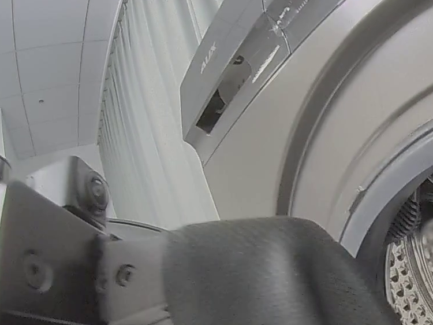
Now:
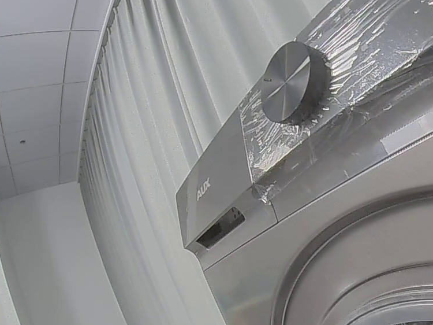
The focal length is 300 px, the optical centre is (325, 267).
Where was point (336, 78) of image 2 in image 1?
out of view
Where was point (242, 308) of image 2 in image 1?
[241, 204]
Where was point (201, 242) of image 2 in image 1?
[201, 125]
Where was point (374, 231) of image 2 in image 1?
[416, 34]
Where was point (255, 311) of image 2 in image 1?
[256, 198]
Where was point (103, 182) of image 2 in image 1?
[120, 140]
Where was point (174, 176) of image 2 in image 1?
hidden
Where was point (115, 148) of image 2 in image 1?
[133, 103]
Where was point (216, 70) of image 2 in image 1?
hidden
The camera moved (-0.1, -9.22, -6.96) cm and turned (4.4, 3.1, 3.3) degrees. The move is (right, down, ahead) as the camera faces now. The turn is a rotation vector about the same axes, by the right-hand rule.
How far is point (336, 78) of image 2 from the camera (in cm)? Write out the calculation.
In image 1: out of view, so can't triangulate
Depth ≈ 17.3 cm
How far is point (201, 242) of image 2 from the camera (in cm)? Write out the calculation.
In image 1: (201, 125)
Lens distortion: too large to triangulate
Depth ≈ 38.2 cm
